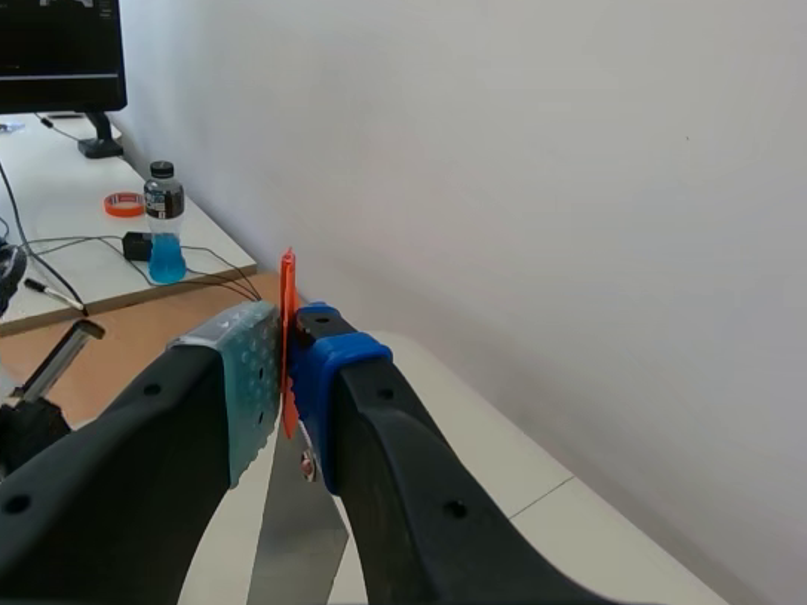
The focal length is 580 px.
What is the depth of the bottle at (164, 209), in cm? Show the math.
Real size ≈ 22.8 cm
Endpoints: (163, 162), (166, 283)
Apparent size = √((166 − 163)² + (283 − 162)²) = 121 px
Depth = focal length × real size / apparent size = 580 × 22.8 / 121 = 109.3 cm
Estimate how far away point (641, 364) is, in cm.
60.7
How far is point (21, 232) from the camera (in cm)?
118.0
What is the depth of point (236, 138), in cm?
117.7
